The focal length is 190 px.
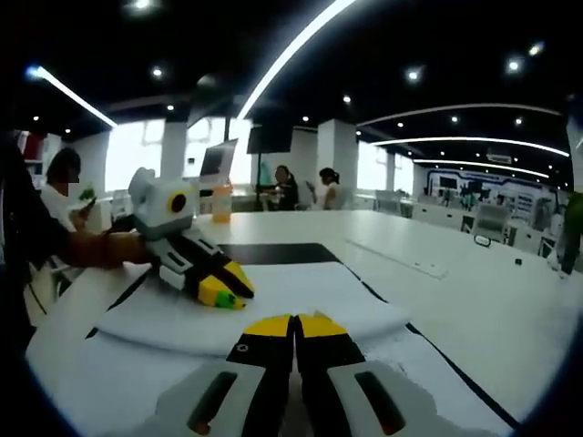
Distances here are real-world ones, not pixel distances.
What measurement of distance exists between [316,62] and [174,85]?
8.227ft

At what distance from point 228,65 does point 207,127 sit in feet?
6.08

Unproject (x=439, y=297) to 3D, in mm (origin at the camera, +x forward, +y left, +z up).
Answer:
(190, -192, -97)

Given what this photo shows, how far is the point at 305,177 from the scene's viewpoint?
185.49 inches

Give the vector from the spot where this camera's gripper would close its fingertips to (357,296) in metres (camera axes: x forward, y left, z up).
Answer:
(0.083, -0.064, -0.030)

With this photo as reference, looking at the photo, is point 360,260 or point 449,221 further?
point 449,221

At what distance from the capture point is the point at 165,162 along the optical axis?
11.295 ft

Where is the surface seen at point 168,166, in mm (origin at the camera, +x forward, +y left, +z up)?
(3489, 2761, 1289)

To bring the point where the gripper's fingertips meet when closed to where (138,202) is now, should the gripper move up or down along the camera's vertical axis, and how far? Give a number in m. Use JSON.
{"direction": "up", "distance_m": 0.080}

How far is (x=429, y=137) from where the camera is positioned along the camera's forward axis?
401.8 centimetres

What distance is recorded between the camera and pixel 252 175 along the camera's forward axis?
13.567ft

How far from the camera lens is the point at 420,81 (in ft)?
6.69

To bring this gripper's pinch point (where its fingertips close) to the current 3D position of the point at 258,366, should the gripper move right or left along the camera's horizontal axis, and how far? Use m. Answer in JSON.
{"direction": "left", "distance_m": 0.026}

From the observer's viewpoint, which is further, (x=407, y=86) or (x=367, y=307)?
(x=407, y=86)

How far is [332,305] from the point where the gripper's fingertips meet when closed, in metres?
0.08

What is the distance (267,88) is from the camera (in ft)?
10.09

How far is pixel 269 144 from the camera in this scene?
6.429 ft

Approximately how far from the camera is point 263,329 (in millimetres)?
91

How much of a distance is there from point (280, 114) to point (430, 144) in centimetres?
454.2

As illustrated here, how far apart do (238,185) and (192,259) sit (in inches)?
164.99

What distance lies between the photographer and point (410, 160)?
219.41 inches

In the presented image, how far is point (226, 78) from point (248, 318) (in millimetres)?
1086

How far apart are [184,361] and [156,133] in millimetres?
4845

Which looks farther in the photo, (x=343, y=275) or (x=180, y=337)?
(x=343, y=275)

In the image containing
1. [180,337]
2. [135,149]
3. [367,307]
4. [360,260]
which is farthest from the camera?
[135,149]

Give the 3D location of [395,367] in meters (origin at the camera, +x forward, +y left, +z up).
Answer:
(0.102, -0.077, -0.108)

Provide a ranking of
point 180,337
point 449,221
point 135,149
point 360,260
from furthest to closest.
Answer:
point 135,149
point 449,221
point 360,260
point 180,337
